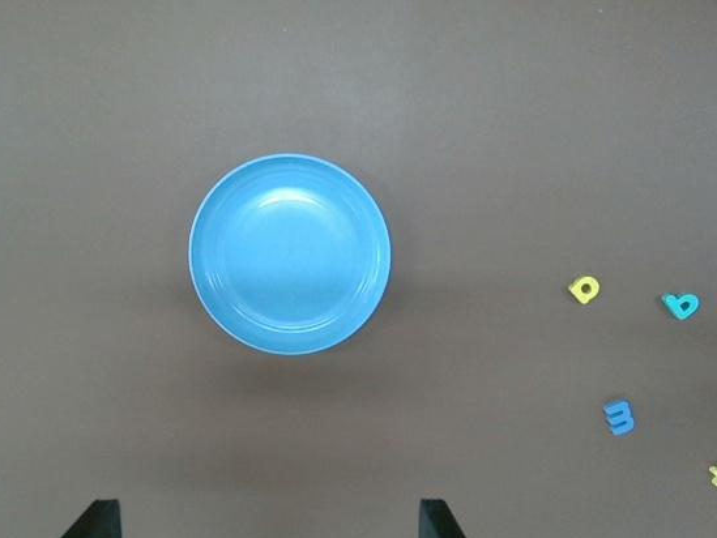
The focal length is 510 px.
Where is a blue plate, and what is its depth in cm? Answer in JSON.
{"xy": [291, 255], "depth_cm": 51.1}
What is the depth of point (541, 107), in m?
0.475
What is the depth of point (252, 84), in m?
0.477
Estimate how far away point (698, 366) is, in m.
0.538
